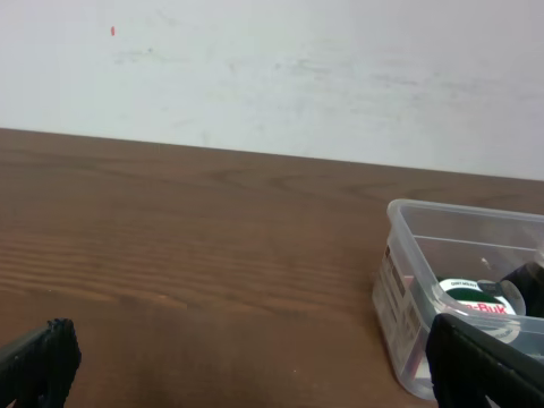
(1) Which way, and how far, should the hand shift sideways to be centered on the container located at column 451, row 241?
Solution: Estimate: 18.5cm right.
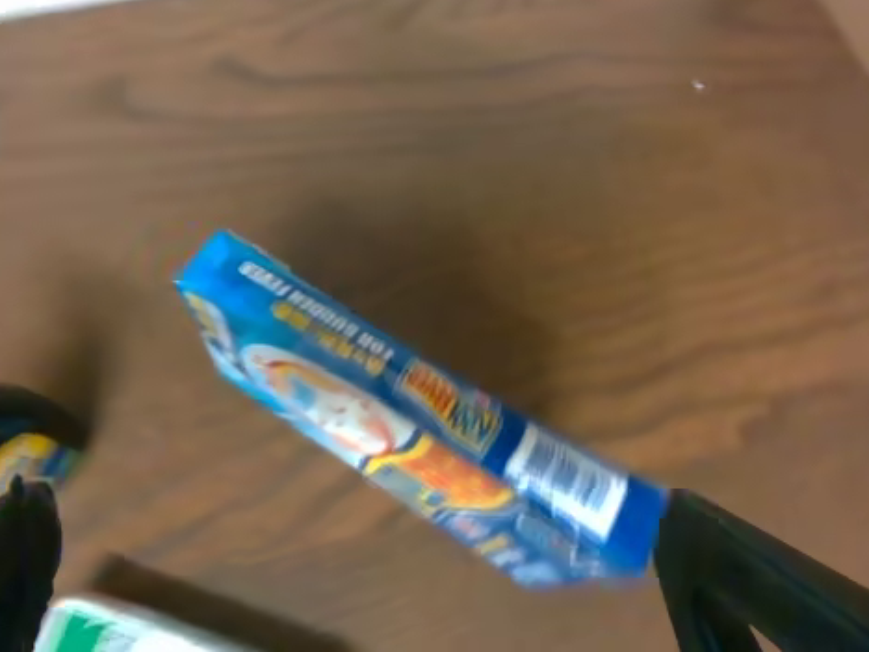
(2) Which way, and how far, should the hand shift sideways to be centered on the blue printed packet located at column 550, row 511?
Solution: Estimate: 5.6cm right.
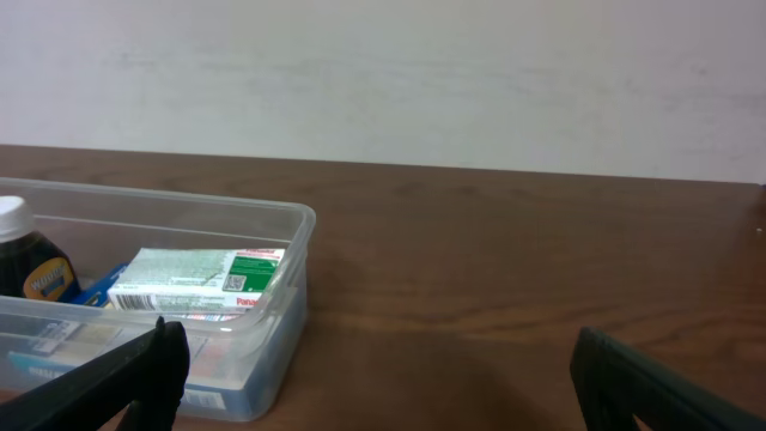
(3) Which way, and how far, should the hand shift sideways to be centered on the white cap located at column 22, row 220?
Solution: Estimate: 23.9cm left.
